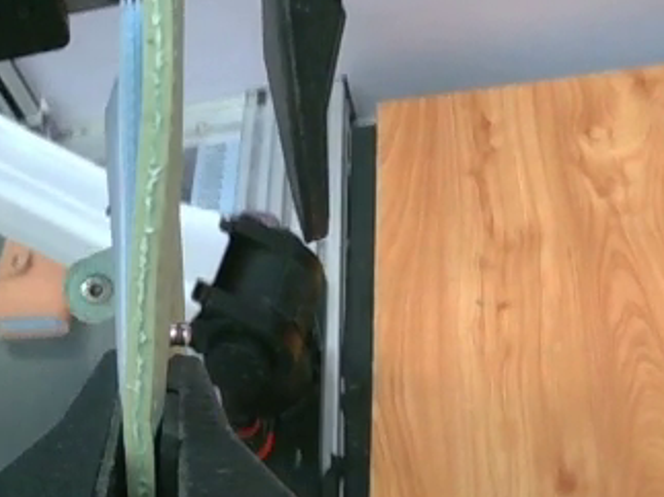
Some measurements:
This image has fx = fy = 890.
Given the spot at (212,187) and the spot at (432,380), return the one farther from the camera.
The spot at (212,187).
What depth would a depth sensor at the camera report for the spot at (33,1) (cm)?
21.3cm.
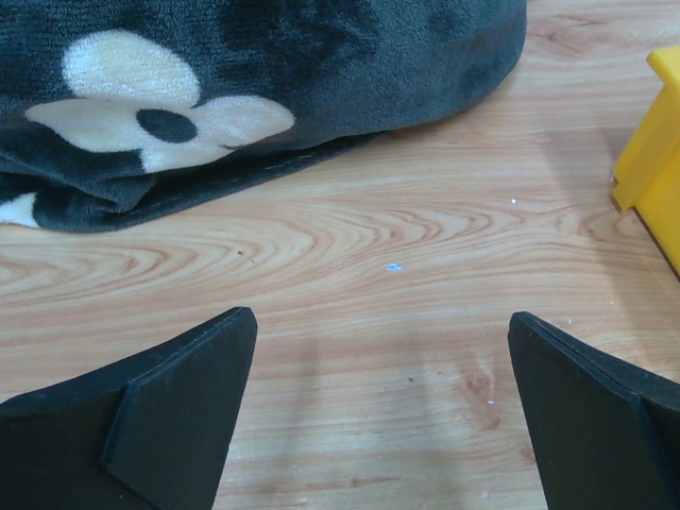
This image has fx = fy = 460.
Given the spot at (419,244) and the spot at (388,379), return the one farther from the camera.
The spot at (419,244).
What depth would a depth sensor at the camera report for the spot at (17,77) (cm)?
19.1cm.
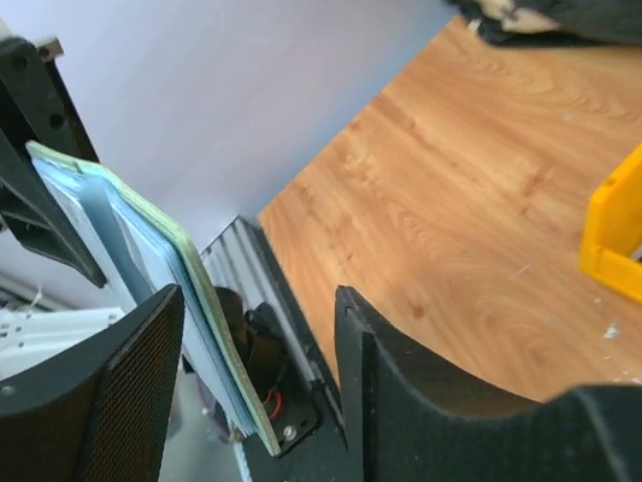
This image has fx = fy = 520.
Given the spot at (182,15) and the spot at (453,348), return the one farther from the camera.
The spot at (182,15).
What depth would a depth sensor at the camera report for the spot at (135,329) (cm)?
10.4cm.
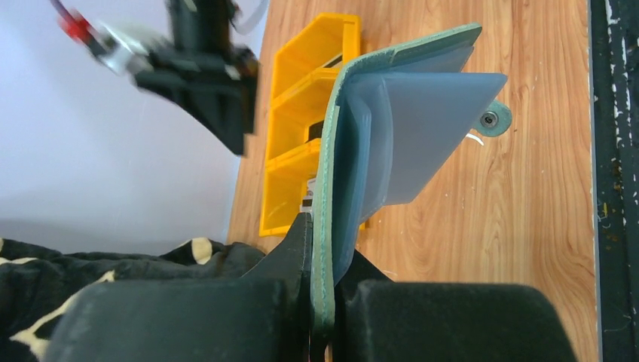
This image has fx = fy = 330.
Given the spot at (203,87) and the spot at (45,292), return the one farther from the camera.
The spot at (45,292).
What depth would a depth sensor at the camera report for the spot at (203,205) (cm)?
77.1cm.
